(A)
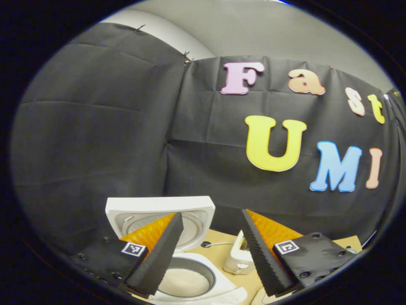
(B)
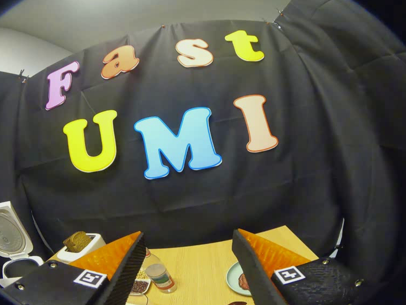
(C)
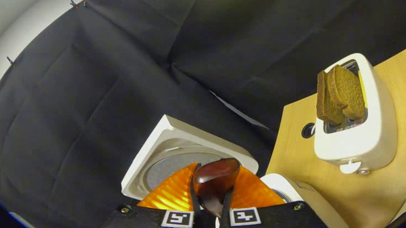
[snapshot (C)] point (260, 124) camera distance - 85.8 cm.
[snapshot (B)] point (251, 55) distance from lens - 86.6 cm.
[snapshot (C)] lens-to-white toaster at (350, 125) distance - 21.1 cm.
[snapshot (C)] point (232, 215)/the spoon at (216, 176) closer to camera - Point (232, 215).
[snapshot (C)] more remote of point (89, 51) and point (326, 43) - Point (89, 51).
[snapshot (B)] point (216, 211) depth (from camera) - 74.5 cm.
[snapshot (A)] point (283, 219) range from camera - 62.6 cm.
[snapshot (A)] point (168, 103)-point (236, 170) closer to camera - Point (236, 170).
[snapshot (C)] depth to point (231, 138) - 93.7 cm.
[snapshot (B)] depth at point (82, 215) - 70.4 cm.
